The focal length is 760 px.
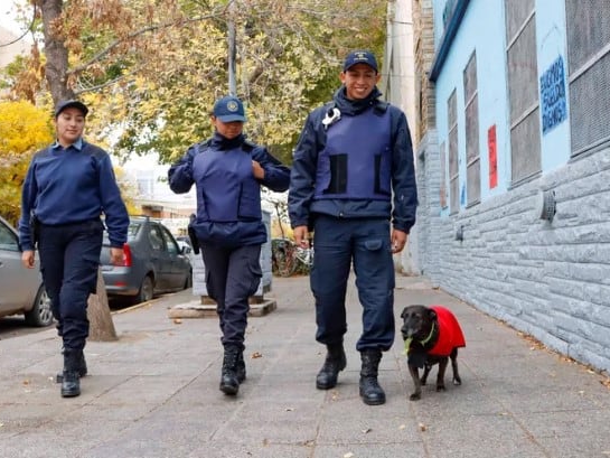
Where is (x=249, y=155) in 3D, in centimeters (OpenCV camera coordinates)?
(-37, -48, 499)

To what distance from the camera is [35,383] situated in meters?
5.37

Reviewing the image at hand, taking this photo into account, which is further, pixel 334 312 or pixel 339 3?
pixel 339 3

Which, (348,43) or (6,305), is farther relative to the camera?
(348,43)

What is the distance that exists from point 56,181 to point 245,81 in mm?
11358

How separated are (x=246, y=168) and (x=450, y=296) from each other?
742 cm

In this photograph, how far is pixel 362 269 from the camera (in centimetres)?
451

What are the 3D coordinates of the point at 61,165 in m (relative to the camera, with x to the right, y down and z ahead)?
(-1.63, -0.43, 5.09)

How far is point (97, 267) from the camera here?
206 inches

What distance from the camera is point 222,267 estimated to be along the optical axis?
196 inches

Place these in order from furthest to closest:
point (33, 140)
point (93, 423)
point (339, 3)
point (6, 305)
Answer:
point (33, 140) > point (339, 3) > point (6, 305) > point (93, 423)

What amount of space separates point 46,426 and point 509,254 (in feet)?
15.8

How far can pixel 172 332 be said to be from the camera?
8.20m

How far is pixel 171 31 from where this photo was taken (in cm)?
874

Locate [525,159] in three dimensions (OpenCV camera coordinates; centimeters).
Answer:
(204, -64, 705)

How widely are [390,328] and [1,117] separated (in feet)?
65.0

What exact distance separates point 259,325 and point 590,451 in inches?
227

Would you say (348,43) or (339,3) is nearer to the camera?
(339,3)

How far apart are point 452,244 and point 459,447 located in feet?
27.1

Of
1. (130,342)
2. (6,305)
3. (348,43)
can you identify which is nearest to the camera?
(130,342)

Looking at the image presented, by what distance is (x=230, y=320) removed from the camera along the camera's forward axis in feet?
15.8

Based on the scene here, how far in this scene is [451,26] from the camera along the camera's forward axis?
35.5 feet

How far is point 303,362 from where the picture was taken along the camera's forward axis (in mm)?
5937
